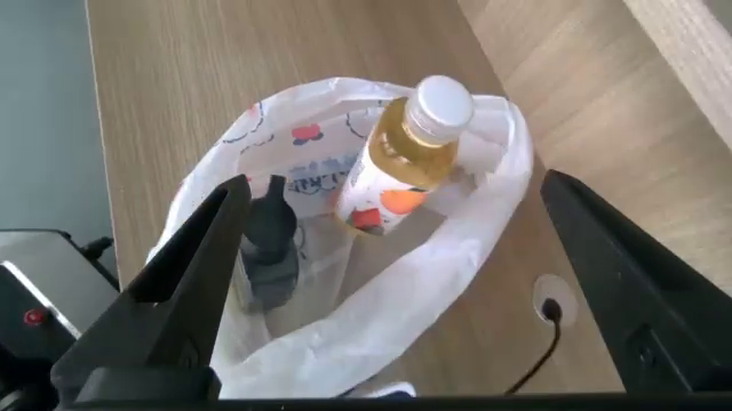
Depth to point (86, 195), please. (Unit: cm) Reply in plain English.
From the lens, point (86, 195) is about 89.4 cm away.
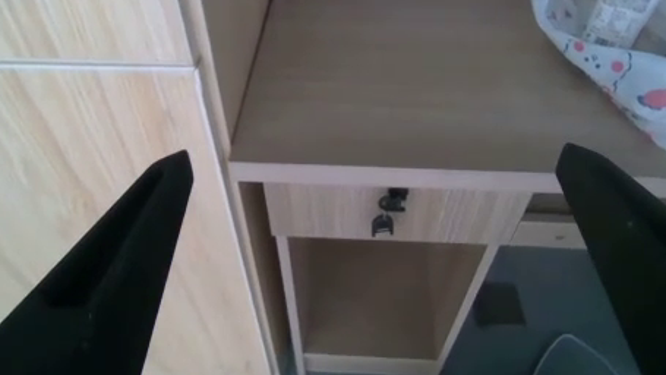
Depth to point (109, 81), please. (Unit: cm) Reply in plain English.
From the lens, point (109, 81) is about 39.4 cm away.
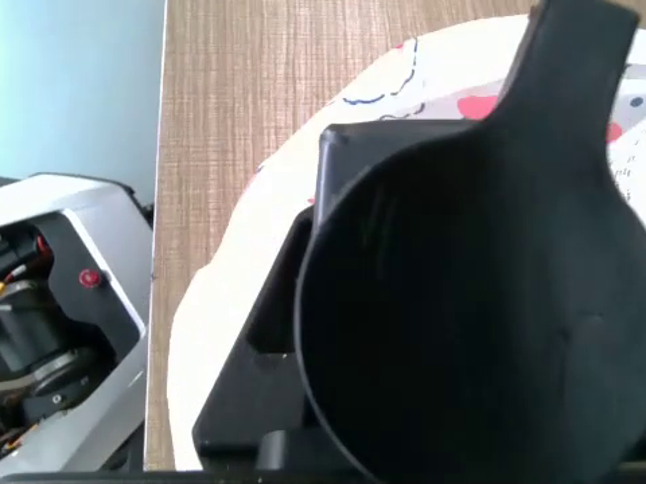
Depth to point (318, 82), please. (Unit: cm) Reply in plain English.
From the lens, point (318, 82) is about 28.1 cm away.
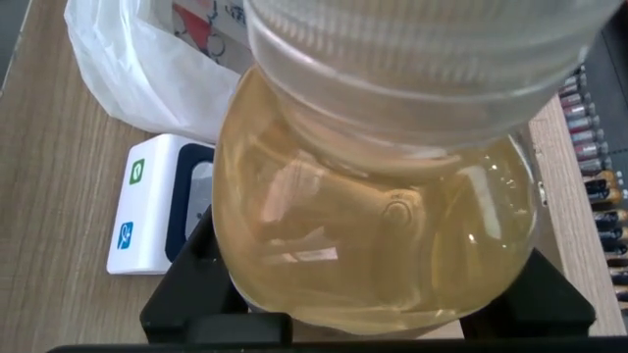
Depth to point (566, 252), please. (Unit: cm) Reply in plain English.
From the lens, point (566, 252) is about 23.5 cm away.
